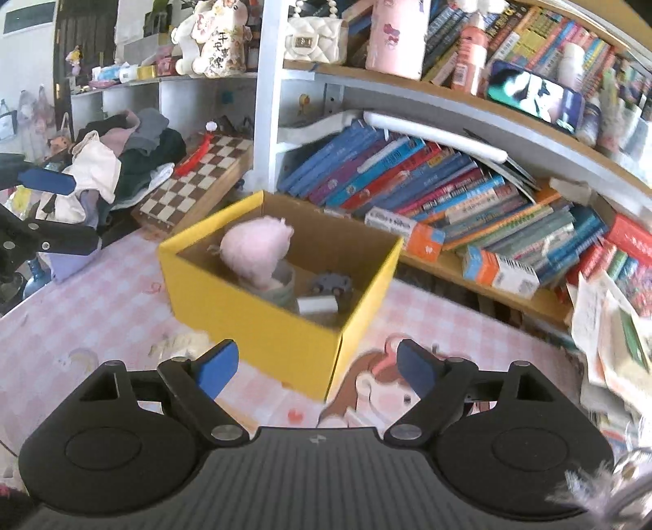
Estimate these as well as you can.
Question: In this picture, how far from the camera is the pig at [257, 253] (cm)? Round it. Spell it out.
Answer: thirty-seven centimetres

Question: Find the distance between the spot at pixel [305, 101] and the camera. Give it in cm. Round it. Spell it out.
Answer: sixty-one centimetres

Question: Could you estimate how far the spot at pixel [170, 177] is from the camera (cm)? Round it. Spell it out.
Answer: fifty-seven centimetres

